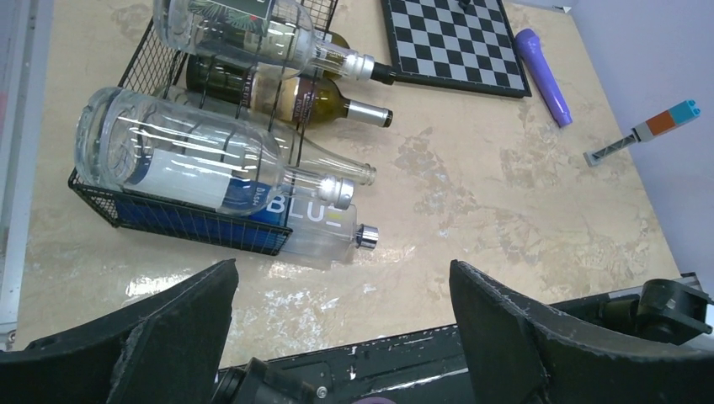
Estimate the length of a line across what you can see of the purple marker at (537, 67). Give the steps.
Physical size ≈ 23.2 cm
Opposite edges: (522, 30), (562, 126)
Size in pixels = √((562 − 522)² + (126 − 30)²) = 104 px
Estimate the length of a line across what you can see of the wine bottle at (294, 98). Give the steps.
Physical size ≈ 28.9 cm
Opposite edges: (186, 80), (392, 115)
Size in pixels = √((392 − 186)² + (115 − 80)²) = 209 px
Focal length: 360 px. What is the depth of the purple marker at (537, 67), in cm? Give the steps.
Depth = focal length × physical size ÷ size in pixels = 360 × 23.2 ÷ 104 = 80.3 cm
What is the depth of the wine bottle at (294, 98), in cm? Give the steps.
Depth = focal length × physical size ÷ size in pixels = 360 × 28.9 ÷ 209 = 49.8 cm
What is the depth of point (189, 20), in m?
0.366
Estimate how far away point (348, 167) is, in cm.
51.8
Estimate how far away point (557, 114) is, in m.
0.770
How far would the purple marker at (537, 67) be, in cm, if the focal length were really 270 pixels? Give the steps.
Depth = focal length × physical size ÷ size in pixels = 270 × 23.2 ÷ 104 = 60.2 cm
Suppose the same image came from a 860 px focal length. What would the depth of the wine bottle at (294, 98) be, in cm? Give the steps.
Depth = focal length × physical size ÷ size in pixels = 860 × 28.9 ÷ 209 = 118.9 cm
